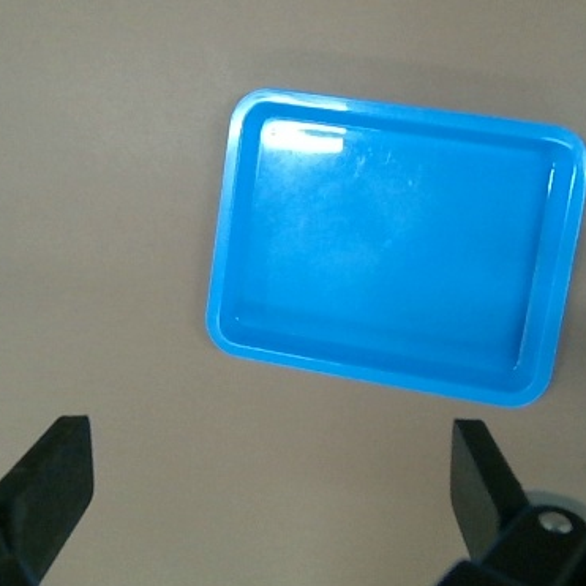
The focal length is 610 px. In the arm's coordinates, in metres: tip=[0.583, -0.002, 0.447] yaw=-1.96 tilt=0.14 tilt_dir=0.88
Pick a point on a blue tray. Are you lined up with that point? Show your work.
Blue tray: at (234, 232)
Spot straight below the gripper: (360, 262)
Error right in the picture ~ -0.123 m
Error up in the picture ~ 0.032 m
Picture right, in the arm's axes = (cos(yaw), sin(yaw)) = (cos(-1.96), sin(-1.96)) = (-0.379, -0.925)
Picture up, in the arm's axes = (-sin(yaw), cos(yaw)) = (0.925, -0.379)
Move = error right * picture right + error up * picture up = -0.123 * (-0.379, -0.925) + 0.032 * (0.925, -0.379) = (0.076, 0.102) m
New position = tip + move = (0.583, -0.002) + (0.076, 0.102) = (0.659, 0.100) m
Distance to move = sqrt(0.076**2 + 0.102**2) = 0.127 m
Lined up (within 0.02 m)? 0.127 >= 0.02, so no
